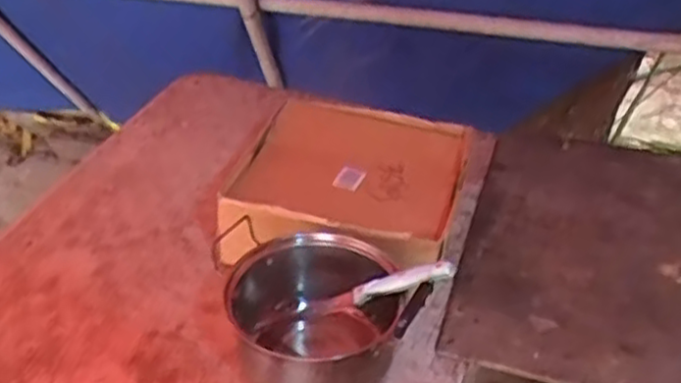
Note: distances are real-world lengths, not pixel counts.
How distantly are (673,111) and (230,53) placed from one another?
154.8cm

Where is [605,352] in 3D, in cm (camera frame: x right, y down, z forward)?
(27.4, 16.6, 75.6)

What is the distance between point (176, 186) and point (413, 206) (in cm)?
33.8

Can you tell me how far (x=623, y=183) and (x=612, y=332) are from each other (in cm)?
28.8

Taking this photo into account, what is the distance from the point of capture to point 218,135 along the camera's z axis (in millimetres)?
1081

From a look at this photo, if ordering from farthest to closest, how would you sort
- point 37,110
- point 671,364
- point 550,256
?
point 37,110, point 550,256, point 671,364

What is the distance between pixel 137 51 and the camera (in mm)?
1796

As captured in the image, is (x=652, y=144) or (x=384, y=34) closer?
(x=384, y=34)

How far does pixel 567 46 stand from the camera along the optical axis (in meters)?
1.431

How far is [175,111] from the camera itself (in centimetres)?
112.1

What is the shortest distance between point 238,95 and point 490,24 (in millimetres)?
537

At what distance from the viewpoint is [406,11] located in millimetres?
1465

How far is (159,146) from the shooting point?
106.4 cm

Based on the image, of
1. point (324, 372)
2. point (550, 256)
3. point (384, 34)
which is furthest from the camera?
point (384, 34)

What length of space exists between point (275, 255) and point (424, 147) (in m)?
0.256

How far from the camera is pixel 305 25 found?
162.1 centimetres

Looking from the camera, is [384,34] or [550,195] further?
[384,34]

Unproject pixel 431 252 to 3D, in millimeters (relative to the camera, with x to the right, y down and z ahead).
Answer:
(97, 65, 781)

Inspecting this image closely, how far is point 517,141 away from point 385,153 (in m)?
0.238

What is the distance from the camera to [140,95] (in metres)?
1.984

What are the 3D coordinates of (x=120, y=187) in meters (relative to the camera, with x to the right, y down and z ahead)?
(-0.298, -0.006, 0.995)

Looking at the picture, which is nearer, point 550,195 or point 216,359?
point 216,359

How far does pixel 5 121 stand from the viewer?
234.4 cm
